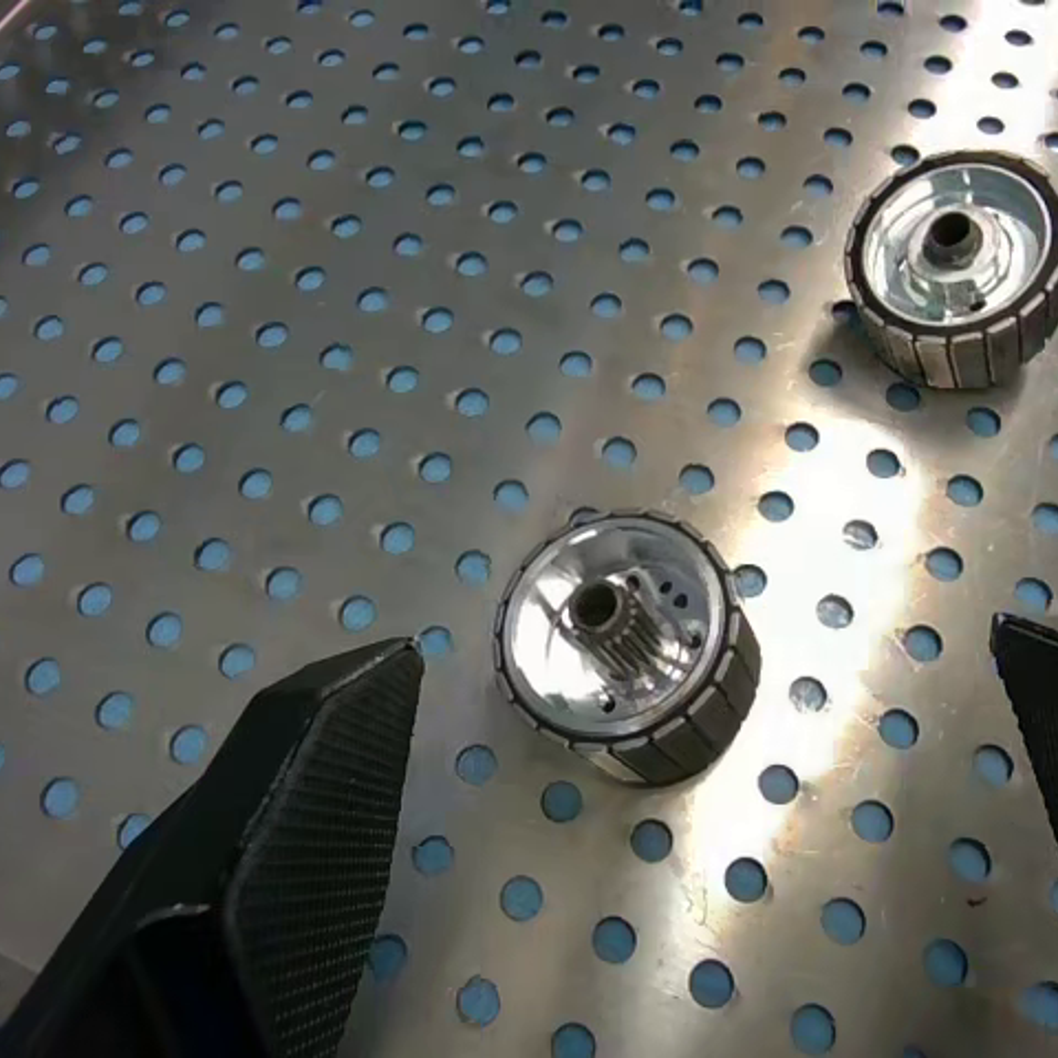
Operator: Give your best guess for how wide the metal roller is.
(A) 4.7cm (B) 2.2cm (C) 10.3cm (D) 1.0cm
Robot: A
